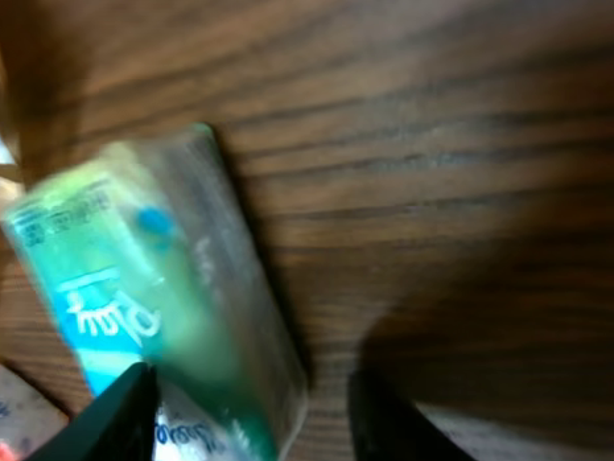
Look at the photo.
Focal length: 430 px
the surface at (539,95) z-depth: 0.072 meters.
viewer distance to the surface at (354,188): 0.088 meters.
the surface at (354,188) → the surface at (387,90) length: 0.020 meters.
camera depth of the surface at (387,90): 0.080 meters.
